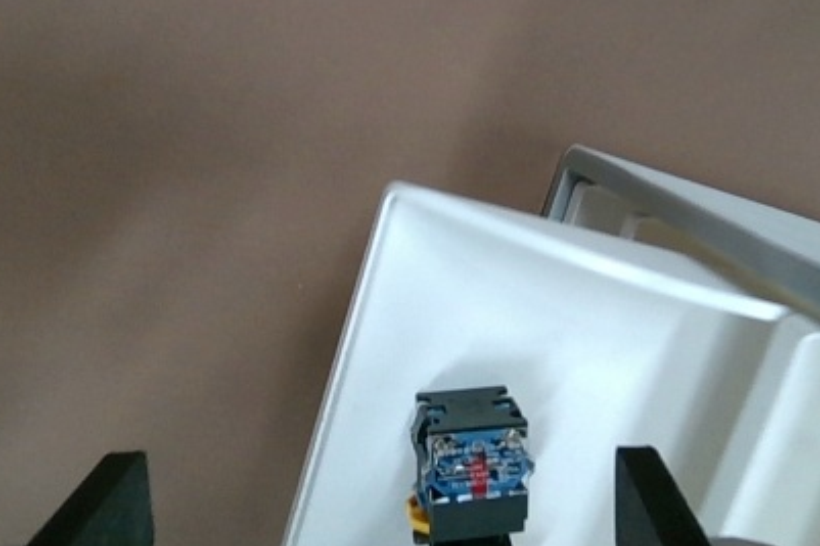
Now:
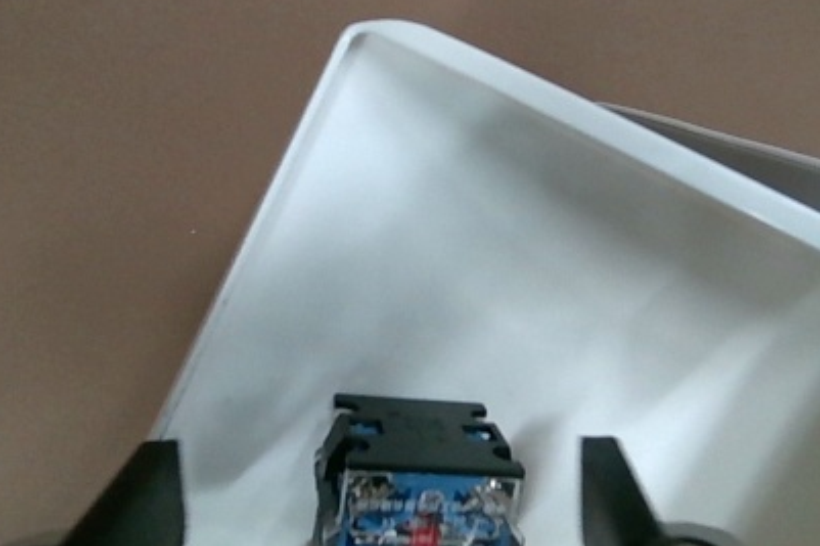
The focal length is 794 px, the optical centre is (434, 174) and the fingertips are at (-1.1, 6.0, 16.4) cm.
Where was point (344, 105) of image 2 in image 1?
[394, 235]
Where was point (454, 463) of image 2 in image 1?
[489, 423]
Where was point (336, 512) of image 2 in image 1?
[427, 459]
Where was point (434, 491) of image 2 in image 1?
[479, 440]
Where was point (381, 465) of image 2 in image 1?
[447, 430]
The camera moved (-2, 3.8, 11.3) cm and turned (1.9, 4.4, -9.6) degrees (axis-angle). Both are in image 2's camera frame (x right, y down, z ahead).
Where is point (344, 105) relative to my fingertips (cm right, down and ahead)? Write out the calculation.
Match in image 1: (394, 235)
Lens distortion: small
Corrected for the turn = (394, 235) rotated by (-1.9, -4.4, 9.6) degrees = (321, 249)
Shift in y = 249 - 105 = 144 px
Pixels from centre = 249 - 174 = 75 px
Depth = (focal length * move down - pixels from centre * move ahead) / shift = (794 * 3.8 - 75 * 11.3) / 144 = (3017.2 - 847.5) / 144 = 2169.7 / 144 = 15.1 cm
Right of the camera = (x - centre x) * depth / focal length = (344 - 434) * 15.1 / 794 = -1.7 cm
Down from the camera = (y - centre y) * depth / focal length = (105 - 174) * 15.1 / 794 = -1.3 cm
From the fingertips = (right, down, depth) - fingertips = (-1.7, -1.3, 15.1) - (-1.1, 6.0, 16.4) = (-0.6, -7.3, -1.3) cm
If I closed now, would that point be between the fingertips? no
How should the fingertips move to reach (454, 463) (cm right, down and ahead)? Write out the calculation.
Match in image 1: (489, 423)
Lens distortion: small
Corrected for the turn = (489, 423) rotated by (-1.9, -4.4, 9.6) degrees = (384, 453)
Shift in x = 384 - 454 = -70 px
Pixels from centre = 384 - 434 = -50 px
Depth = (focal length * move right - pixels from centre * move ahead) / shift = (794 * (-2) - (-50) * 11.3) / (-70) = (-1588 - (-565)) / (-70) = -1023 / (-70) = 14.6 cm
Right of the camera = (x - centre x) * depth / focal length = (454 - 434) * 14.6 / 794 = 0.4 cm
Down from the camera = (y - centre y) * depth / focal length = (463 - 174) * 14.6 / 794 = 5.3 cm
From the fingertips = (right, down, depth) - fingertips = (0.4, 5.3, 14.6) - (-1.1, 6.0, 16.4) = (1.5, -0.7, -1.8) cm
If I closed now, would that point be between the fingertips? yes
